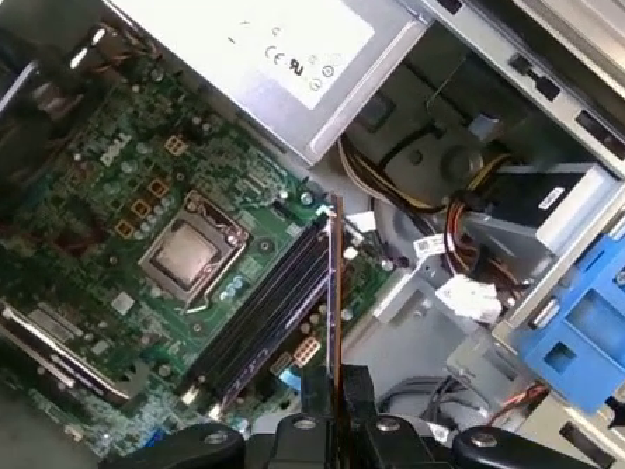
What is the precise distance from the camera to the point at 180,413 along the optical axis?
394 millimetres

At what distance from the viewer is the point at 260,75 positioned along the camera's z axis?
0.760ft

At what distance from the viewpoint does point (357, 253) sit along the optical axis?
38.3 centimetres

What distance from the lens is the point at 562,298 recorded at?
242mm

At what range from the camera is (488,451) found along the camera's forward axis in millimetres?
106

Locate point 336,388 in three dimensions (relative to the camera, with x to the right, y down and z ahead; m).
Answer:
(0.006, 0.042, 0.153)

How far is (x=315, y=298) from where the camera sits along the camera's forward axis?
36.5cm

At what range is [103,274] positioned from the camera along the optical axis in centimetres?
38.2

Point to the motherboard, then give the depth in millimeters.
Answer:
(93, 183), 375 millimeters

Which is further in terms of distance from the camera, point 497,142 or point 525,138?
point 497,142

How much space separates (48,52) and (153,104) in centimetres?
10.3

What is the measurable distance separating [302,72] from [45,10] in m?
0.125

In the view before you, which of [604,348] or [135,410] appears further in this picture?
[135,410]

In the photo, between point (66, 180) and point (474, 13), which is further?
point (66, 180)

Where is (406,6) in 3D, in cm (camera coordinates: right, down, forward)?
(3.9, -9.6, 23.1)

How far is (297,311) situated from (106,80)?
0.191 meters

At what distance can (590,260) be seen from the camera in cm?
24.1

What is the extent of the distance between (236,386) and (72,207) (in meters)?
0.166
